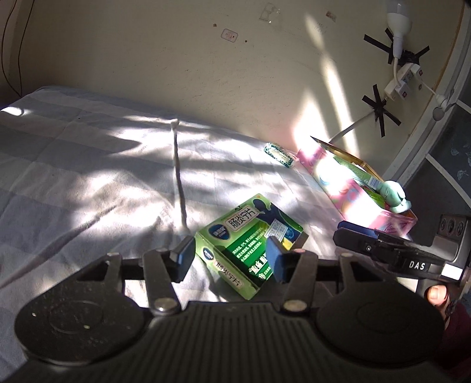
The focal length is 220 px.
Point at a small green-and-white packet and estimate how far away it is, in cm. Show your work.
Location: (278, 154)
Edges: (266, 144), (292, 163)
Span in pixels = sqrt((292 - 266)**2 + (163 - 144)**2) = 32 px
Actual span ~ 7.4 cm
Distance from the camera = focal length * actual span / span in pixels = 220 * 7.4 / 32 = 50.9 cm
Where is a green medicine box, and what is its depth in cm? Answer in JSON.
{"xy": [250, 238], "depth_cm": 21.2}
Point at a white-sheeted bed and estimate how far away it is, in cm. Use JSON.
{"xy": [88, 176], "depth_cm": 22.3}
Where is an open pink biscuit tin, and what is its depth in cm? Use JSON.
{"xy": [353, 191], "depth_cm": 39.0}
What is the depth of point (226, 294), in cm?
18.7
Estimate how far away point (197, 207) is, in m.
0.264
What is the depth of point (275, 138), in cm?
57.4
